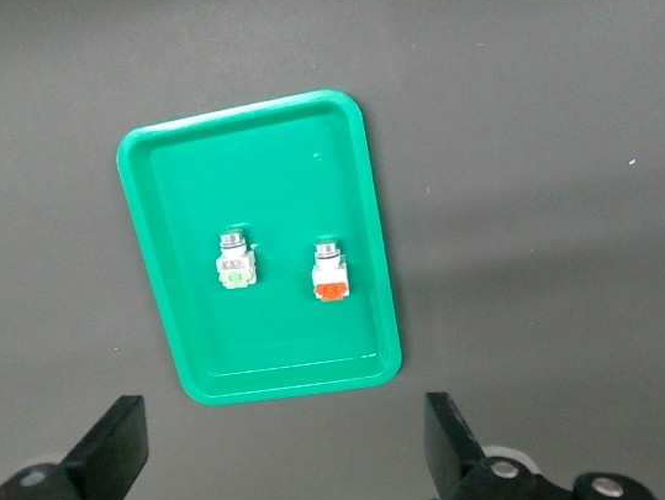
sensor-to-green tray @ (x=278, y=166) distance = 51.5 cm
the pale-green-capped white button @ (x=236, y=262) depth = 51.8 cm
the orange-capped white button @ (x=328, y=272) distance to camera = 51.3 cm
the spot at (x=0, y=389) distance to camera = 61.7 cm
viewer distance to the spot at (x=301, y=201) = 52.5 cm
